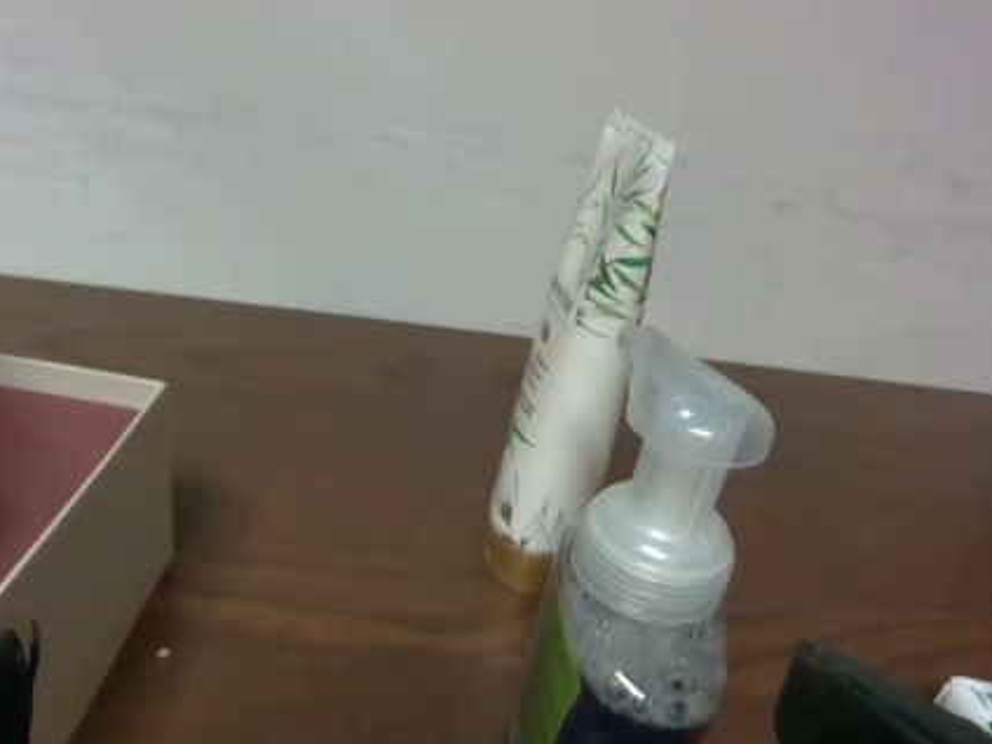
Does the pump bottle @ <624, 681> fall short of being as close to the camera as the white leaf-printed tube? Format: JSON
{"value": "no"}
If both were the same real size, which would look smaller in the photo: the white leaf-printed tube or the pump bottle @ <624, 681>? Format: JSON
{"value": "the white leaf-printed tube"}
